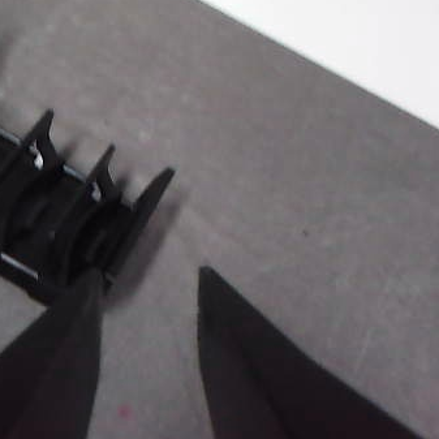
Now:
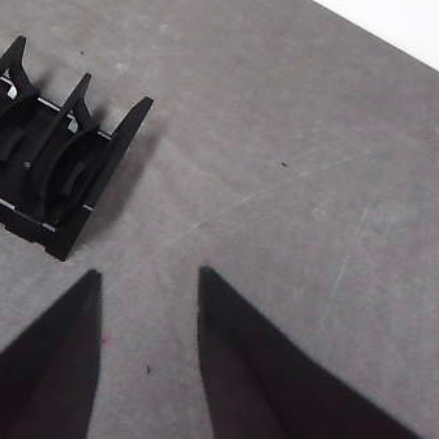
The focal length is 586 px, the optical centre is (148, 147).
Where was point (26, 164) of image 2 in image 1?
[51, 233]
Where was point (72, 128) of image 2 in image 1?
[95, 196]
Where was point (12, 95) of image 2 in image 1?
[38, 165]
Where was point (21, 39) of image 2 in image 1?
[49, 114]
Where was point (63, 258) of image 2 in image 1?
hidden
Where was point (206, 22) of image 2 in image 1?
[226, 92]
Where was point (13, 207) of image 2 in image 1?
[36, 275]
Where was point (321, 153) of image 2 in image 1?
[342, 221]
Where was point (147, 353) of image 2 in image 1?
[167, 428]
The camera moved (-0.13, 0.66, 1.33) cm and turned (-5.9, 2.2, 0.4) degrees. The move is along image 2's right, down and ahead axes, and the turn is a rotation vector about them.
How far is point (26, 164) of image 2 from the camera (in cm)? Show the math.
Match in image 1: (51, 233)
Lens distortion: small
Without the rotation = (51, 233) rotated by (5.9, -2.2, -0.4) degrees = (29, 173)
Shift in y = 173 − 164 = 9 px, too small to triangulate
Depth by eye ≈ 39.0 cm
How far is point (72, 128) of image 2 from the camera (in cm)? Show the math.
Match in image 1: (95, 196)
Lens distortion: small
Without the rotation = (95, 196) rotated by (5.9, -2.2, -0.4) degrees = (73, 136)
Shift in y = 136 − 128 = 8 px, too small to triangulate
Depth by eye ≈ 47.8 cm
